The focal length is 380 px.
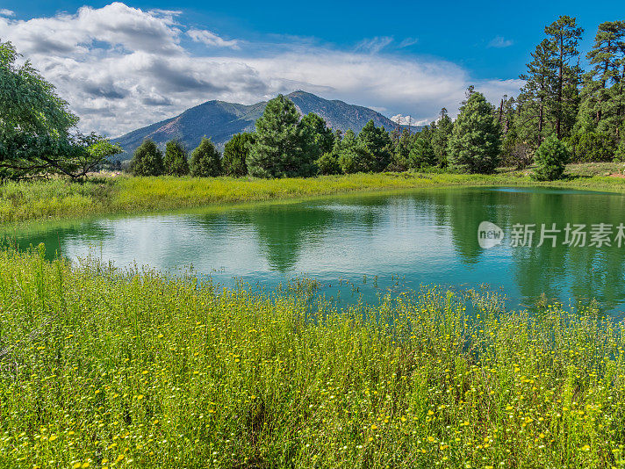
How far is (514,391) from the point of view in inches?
167

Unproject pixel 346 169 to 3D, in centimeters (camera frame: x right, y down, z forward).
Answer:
(537, -1019, 6014)

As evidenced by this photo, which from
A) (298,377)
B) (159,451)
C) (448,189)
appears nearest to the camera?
(159,451)

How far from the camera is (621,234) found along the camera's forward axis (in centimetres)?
1672

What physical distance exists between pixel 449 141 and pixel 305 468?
70722 mm

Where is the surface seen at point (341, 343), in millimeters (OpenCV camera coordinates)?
(418, 1591, 5542)

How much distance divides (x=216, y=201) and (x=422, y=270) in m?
22.5

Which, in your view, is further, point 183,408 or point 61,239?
point 61,239

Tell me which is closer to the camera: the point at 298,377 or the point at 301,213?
the point at 298,377

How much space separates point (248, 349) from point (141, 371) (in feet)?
4.26

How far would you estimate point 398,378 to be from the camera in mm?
5430

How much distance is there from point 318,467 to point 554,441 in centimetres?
239

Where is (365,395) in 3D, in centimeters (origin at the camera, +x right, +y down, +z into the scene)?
(60, 181, 427)

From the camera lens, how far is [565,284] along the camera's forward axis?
33.6 feet

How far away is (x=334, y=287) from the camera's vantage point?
1018cm

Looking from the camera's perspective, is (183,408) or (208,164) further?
(208,164)

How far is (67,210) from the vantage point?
73.4ft

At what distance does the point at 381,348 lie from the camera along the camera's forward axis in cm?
597

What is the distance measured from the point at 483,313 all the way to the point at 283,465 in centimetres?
591

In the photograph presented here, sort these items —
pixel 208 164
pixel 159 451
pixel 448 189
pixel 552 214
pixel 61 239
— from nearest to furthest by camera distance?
1. pixel 159 451
2. pixel 61 239
3. pixel 552 214
4. pixel 448 189
5. pixel 208 164

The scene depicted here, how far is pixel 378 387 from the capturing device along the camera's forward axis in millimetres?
4561

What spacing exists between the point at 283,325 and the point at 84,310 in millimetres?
3486

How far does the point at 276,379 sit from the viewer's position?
4507mm
